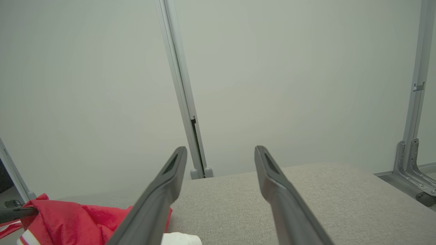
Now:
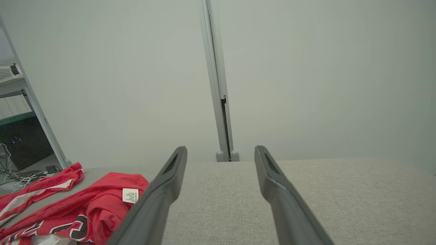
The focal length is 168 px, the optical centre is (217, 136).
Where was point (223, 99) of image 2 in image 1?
[193, 119]
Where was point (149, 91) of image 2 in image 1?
[118, 115]
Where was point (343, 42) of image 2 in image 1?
[291, 66]
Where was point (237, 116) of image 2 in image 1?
[207, 134]
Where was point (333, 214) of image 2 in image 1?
hidden
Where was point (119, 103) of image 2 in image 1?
[87, 129]
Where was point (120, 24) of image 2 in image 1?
[87, 53]
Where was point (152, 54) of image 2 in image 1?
[121, 81]
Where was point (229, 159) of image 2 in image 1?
[203, 175]
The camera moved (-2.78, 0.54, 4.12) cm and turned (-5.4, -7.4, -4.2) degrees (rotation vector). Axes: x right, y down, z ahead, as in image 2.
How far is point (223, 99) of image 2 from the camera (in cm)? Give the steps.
Match in image 1: (193, 119)
Lens distortion: small
Corrected for the turn = (193, 119) rotated by (5.4, 7.4, 4.2) degrees = (217, 102)
Shift in x = 217 - 223 = -6 px, too small to triangulate
Depth by eye ≈ 70.2 cm
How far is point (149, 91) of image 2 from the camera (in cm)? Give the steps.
Match in image 1: (118, 115)
Lens distortion: small
Corrected for the turn = (118, 115) rotated by (5.4, 7.4, 4.2) degrees = (146, 94)
Shift in x = 146 - 149 = -3 px, too small to triangulate
Depth by eye ≈ 73.9 cm
